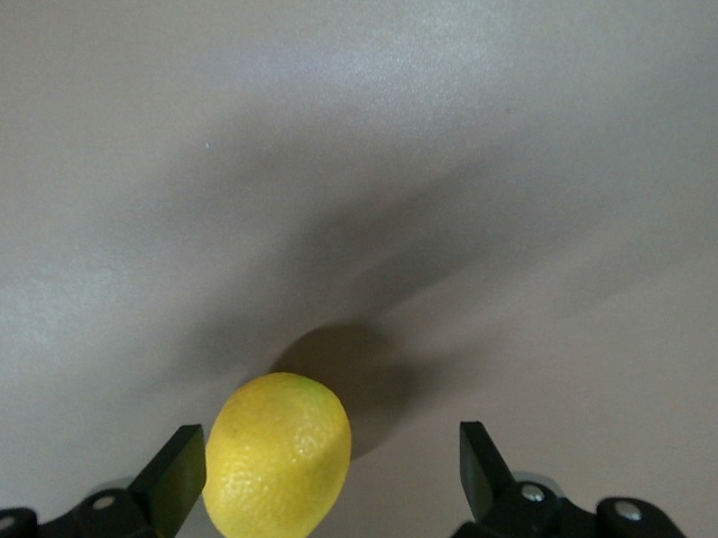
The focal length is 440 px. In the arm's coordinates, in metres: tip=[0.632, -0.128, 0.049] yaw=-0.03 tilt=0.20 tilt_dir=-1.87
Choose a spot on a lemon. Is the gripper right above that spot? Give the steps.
Lemon: pixel (281, 436)
Where the gripper would land: (345, 353)
Offset right in the picture ≈ -0.021 m
Offset up in the picture ≈ -0.006 m
Picture right, in the arm's axes = (cos(yaw), sin(yaw)) = (cos(-0.03), sin(-0.03)) = (1.000, -0.030)
Picture up, in the arm's axes = (-sin(yaw), cos(yaw)) = (0.030, 1.000)
Move = offset right × picture right + offset up × picture up = -0.021 × (1.000, -0.030) + (-0.006) × (0.030, 1.000) = (-0.021, -0.005) m
Goal = tip + move = (0.632, -0.128) + (-0.021, -0.005) = (0.611, -0.133) m
Distance to move = √((-0.021)² + (-0.005)²) = 0.022 m
Lined up (within 0.02 m)? 0.022 ≥ 0.02, so no
